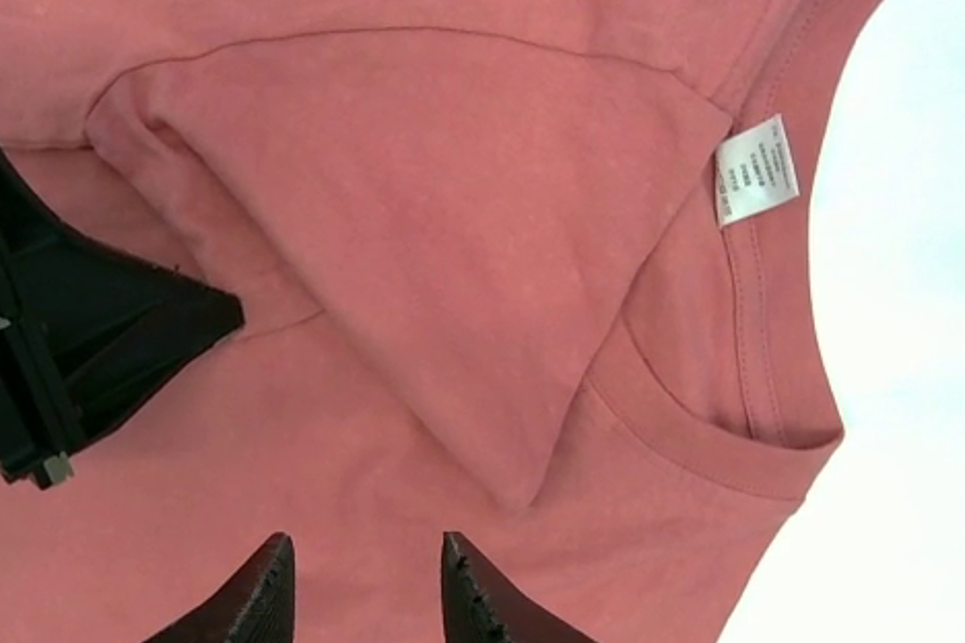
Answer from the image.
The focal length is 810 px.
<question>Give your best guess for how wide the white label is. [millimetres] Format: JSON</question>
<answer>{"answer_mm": 22}</answer>
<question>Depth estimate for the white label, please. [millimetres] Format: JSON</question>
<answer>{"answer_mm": 250}</answer>
